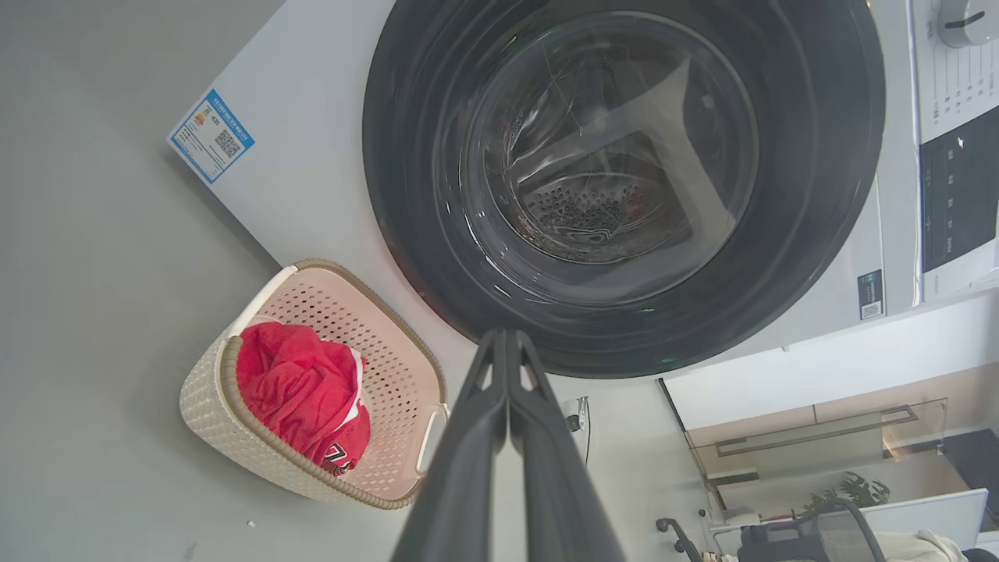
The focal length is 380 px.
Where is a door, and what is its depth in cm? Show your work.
Pixel: (812, 195)
Endpoints: (368, 189), (869, 189)
Span in the image = 869 - 368 = 501 px
True span ~ 43.3 cm
Depth = focal length * true span / span in the image = 380 * 43.3 / 501 = 32.8 cm
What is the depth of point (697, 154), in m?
0.360
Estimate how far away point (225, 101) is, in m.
0.385
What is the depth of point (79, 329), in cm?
32.1
